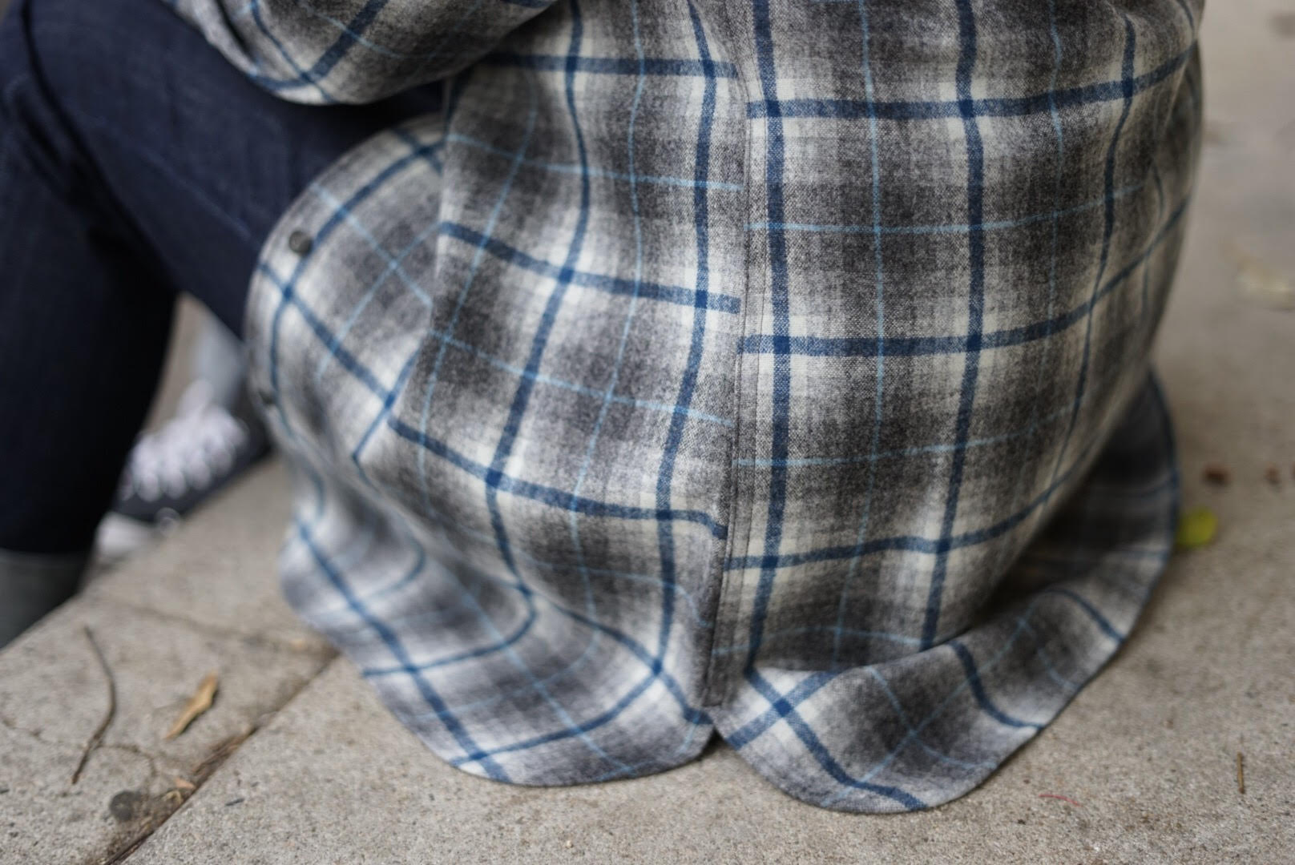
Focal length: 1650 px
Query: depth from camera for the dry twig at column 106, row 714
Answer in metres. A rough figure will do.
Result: 0.98
